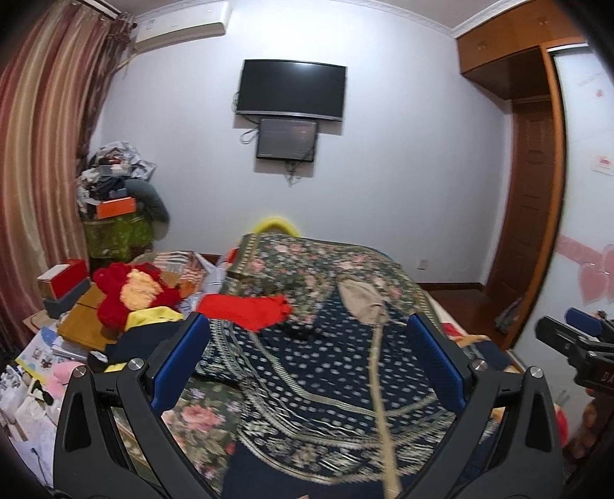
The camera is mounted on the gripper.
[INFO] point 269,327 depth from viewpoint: 51.4 cm
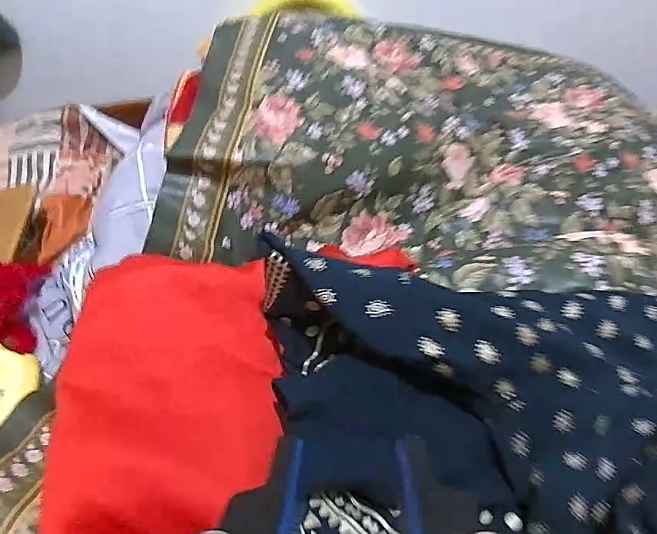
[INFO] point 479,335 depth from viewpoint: 25.0 cm
